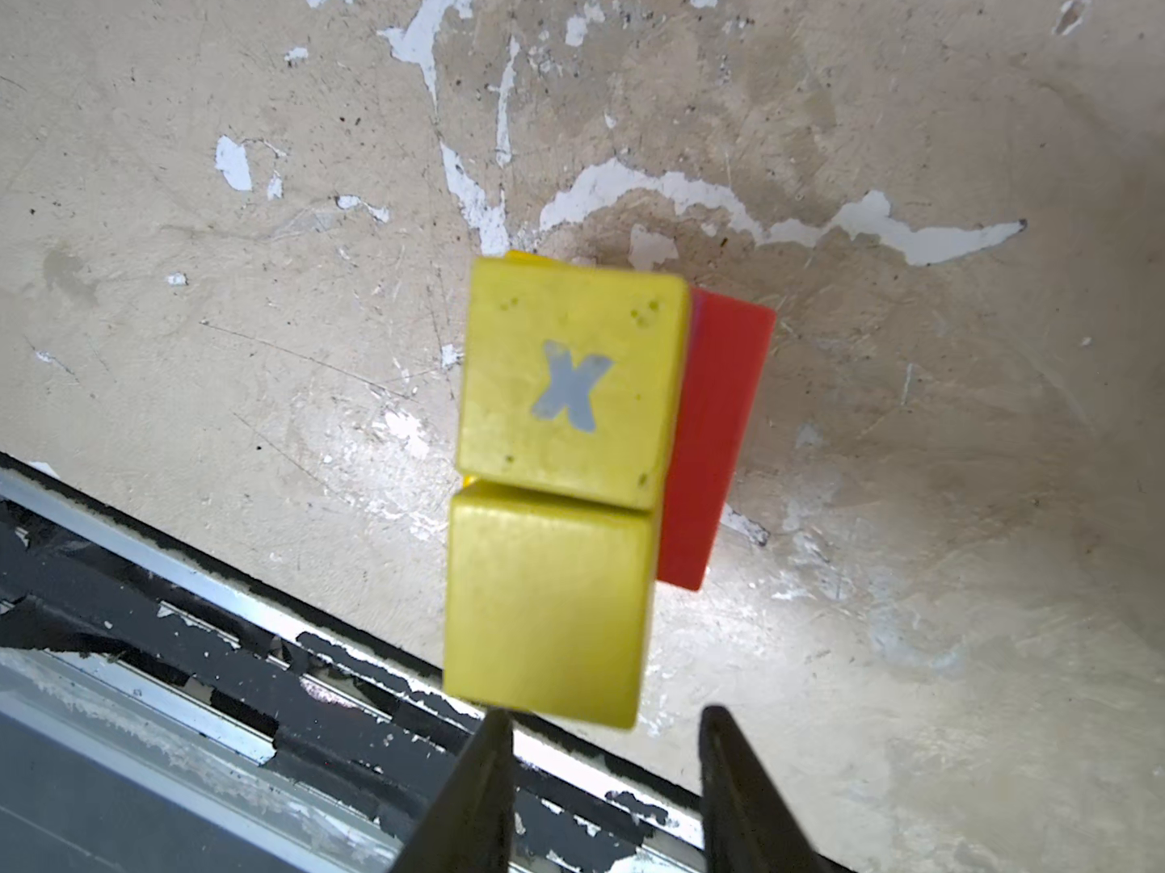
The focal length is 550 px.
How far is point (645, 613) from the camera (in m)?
0.08
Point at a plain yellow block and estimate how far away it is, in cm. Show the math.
Position in the image: (552, 563)
Edges: (528, 709), (561, 497)
Size in the image = √((561 − 528)² + (709 − 497)²) = 215 px
Actual size ≈ 3.0 cm
Distance from the camera = focal length × actual size / size in the image = 550 × 3.0 / 215 = 7.7 cm
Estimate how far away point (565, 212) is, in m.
0.17
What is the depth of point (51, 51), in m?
0.18
